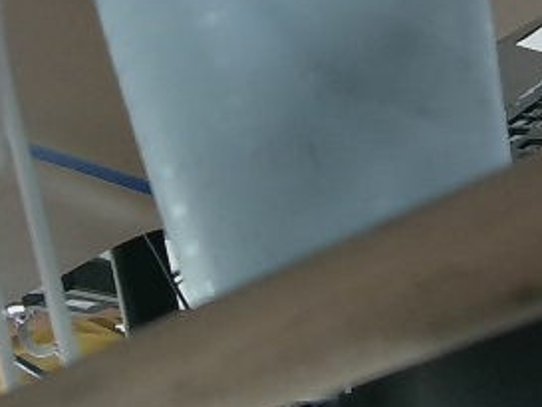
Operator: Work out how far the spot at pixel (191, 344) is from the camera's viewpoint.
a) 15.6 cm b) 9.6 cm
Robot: b
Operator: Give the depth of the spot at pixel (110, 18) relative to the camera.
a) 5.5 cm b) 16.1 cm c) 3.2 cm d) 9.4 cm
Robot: b
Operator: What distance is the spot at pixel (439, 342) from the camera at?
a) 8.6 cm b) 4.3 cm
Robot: a
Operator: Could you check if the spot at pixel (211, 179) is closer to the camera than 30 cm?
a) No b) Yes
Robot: b
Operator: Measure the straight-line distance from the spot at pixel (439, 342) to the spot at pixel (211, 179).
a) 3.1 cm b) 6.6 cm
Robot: b
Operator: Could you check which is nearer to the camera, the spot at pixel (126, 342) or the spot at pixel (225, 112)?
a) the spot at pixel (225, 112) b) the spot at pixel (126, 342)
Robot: b
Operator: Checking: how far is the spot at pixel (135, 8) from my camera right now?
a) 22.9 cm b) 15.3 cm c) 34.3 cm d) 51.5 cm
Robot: b
